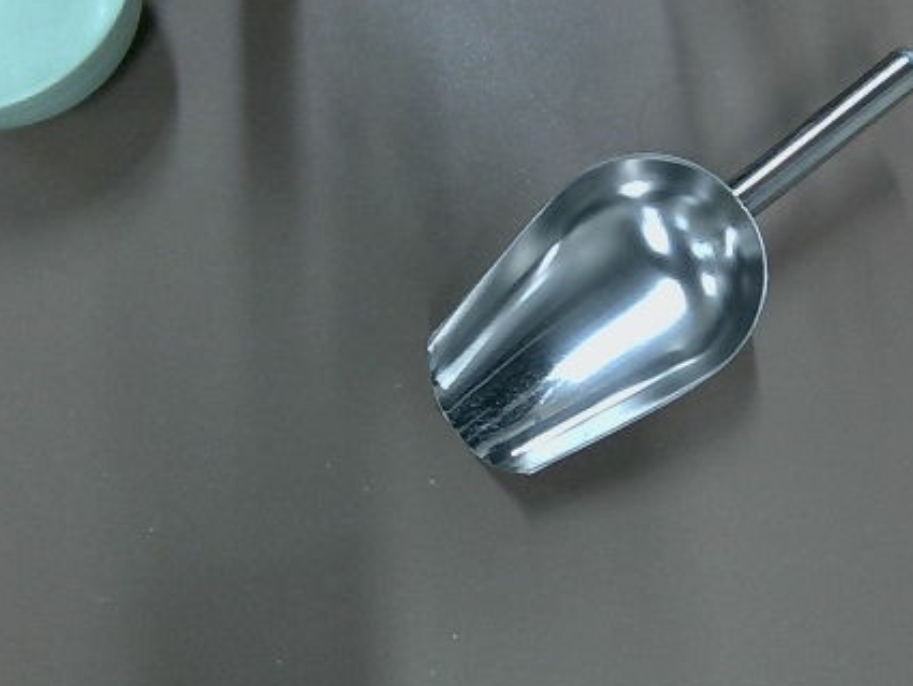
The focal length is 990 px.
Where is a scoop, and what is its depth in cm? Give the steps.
Pixel: (609, 308)
Endpoints: (619, 157), (752, 331)
Size in the image = sqrt((752 - 619)^2 + (331 - 157)^2) = 219 px
Physical size ≈ 8.9 cm
Depth = focal length * physical size / size in the image = 990 * 8.9 / 219 = 40.2 cm
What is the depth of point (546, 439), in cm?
40.8
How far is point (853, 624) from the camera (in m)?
0.41
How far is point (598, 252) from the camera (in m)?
0.41
